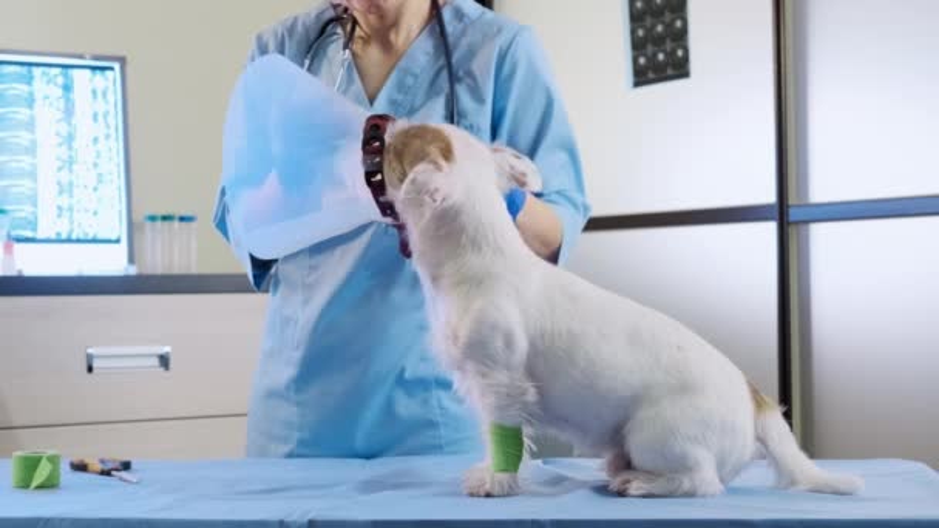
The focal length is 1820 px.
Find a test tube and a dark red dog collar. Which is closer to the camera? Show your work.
Test tube: at (152, 244), depth ~ 336.7 cm
Dark red dog collar: at (377, 173), depth ~ 168.0 cm
Compare the depths: 168.0 < 336.7
Closer to the camera: dark red dog collar
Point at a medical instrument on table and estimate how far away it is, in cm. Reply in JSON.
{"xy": [105, 468], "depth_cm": 179.3}
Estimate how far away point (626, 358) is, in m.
1.651
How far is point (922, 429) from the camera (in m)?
2.633
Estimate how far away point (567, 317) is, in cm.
165.9
